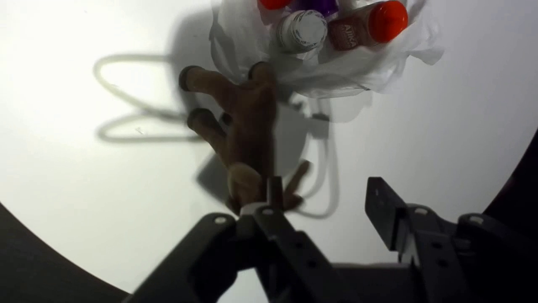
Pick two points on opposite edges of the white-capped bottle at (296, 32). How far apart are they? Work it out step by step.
Real span ~ 6.3 cm
Opposite edges: (276, 38), (327, 25)
Apparent span = sqrt((327 - 276)**2 + (38 - 25)**2) = 53 px
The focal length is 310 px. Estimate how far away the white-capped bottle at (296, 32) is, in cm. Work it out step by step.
Depth = focal length * real span / apparent span = 310 * 6.3 / 53 = 36.8 cm
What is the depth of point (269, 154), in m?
0.337
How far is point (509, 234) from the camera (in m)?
0.109
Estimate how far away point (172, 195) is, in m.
0.420
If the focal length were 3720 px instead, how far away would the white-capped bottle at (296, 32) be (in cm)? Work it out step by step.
Depth = focal length * real span / apparent span = 3720 * 6.3 / 53 = 442.2 cm
